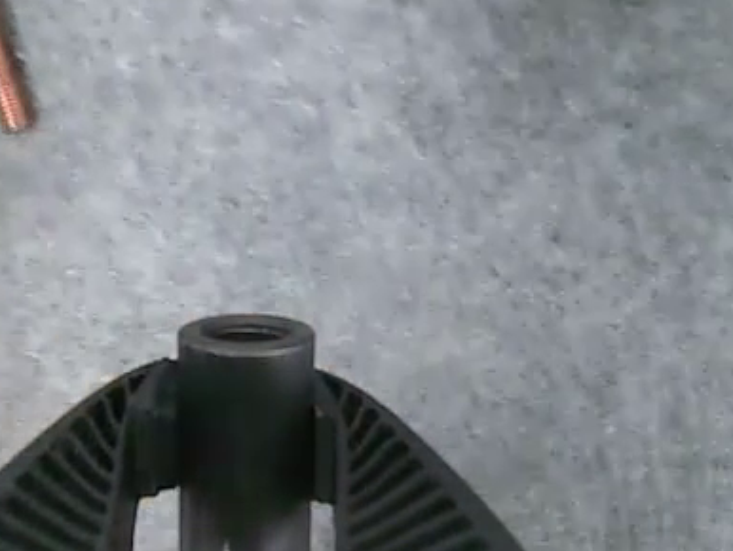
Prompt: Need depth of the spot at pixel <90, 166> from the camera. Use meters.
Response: 0.250 meters

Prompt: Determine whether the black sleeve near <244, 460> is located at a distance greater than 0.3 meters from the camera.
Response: no

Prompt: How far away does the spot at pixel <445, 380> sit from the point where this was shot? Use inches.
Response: 10.2 inches

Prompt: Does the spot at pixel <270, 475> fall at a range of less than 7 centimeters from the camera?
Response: no

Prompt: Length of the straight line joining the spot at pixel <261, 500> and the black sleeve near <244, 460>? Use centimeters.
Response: 0.6 centimeters

